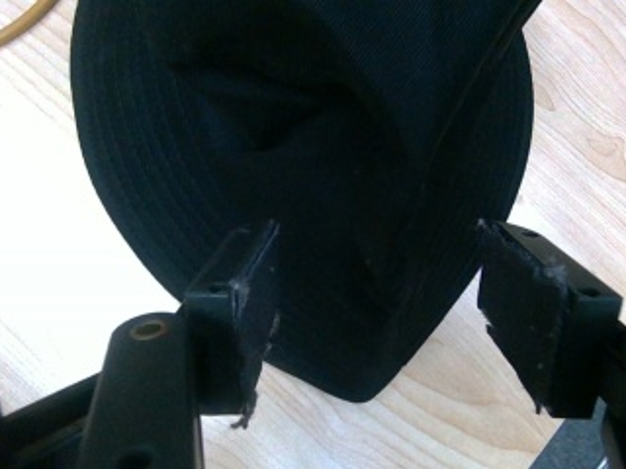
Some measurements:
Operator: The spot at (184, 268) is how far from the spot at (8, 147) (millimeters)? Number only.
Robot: 106
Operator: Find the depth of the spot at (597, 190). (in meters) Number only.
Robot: 0.254
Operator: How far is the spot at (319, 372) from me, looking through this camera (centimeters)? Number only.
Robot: 22.0
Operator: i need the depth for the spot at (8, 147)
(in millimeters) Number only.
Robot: 219
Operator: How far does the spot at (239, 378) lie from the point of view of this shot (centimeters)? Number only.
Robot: 7.4
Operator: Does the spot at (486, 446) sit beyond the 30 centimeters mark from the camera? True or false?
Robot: false
